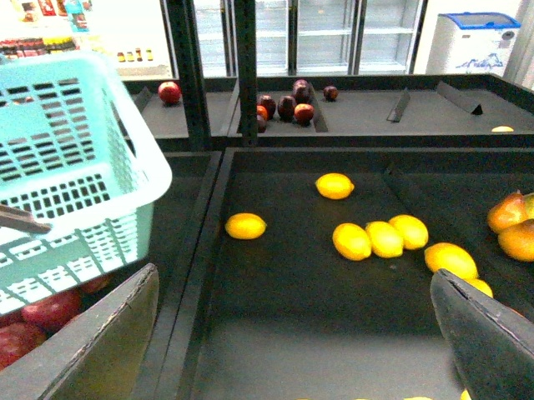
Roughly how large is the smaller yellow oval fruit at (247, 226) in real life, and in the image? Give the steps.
Physical size: about 8.9 cm
Edges: (224, 226), (265, 226)
Size in pixels = 265 - 224 = 41 px
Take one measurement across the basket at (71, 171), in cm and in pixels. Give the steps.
Physical size: about 30.7 cm
Edges: (85, 53), (85, 281)
Size in pixels = 281 - 53 = 228 px
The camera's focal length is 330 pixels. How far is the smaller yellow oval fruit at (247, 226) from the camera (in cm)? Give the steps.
Distance = focal length * physical size / size in pixels = 330 * 8.9 / 41 = 71.6 cm
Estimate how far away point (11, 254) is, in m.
0.303
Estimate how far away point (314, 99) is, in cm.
135.0
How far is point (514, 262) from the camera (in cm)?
64.8
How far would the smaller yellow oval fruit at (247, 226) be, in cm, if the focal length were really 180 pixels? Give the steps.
Distance = focal length * physical size / size in pixels = 180 * 8.9 / 41 = 39.1 cm
